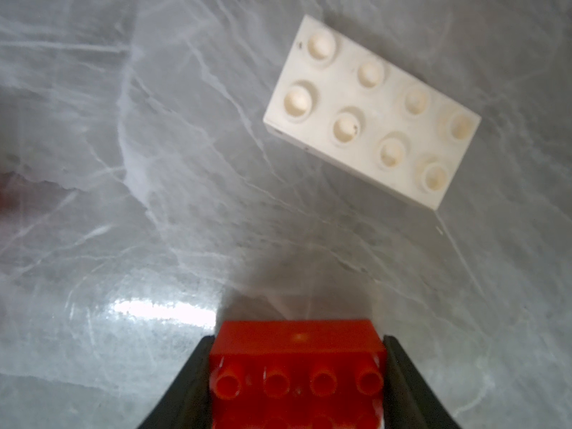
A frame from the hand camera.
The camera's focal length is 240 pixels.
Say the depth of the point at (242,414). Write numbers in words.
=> eighty-three millimetres
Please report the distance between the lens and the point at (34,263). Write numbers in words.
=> one hundred two millimetres
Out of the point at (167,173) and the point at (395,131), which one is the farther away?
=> the point at (167,173)
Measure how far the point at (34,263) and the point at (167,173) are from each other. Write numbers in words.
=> sixty-three millimetres
